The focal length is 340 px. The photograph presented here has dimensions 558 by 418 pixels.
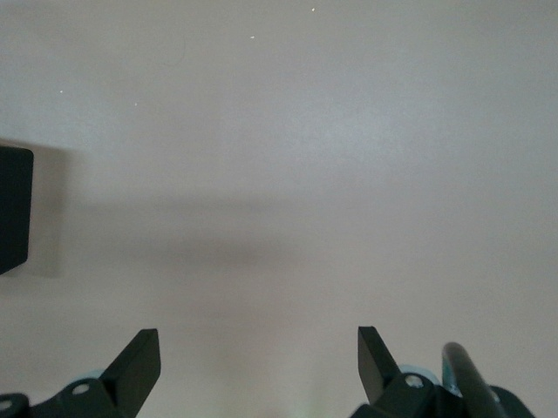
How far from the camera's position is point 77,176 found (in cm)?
63.3

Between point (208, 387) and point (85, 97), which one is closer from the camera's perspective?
point (85, 97)

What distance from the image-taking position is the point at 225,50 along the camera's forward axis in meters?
0.589

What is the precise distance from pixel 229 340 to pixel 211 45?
55.7cm

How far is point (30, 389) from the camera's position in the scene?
70.4 cm

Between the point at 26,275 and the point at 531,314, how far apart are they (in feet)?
3.245

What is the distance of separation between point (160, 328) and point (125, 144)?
367 millimetres

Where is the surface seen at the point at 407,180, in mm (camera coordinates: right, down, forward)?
(229, -54, 610)

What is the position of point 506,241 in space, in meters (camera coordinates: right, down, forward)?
(0.417, 0.058, 0.620)

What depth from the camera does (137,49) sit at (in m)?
0.594

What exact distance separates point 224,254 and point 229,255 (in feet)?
0.033

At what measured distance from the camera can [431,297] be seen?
0.641m

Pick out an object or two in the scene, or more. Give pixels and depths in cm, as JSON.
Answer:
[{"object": "box", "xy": [13, 219], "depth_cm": 59.4}]

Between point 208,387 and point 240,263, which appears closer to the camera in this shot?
point 240,263

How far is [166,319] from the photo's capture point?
669 millimetres

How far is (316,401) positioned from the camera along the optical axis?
2.243 ft

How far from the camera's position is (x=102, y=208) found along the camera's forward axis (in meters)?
0.640

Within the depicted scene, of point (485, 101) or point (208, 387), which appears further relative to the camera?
point (208, 387)
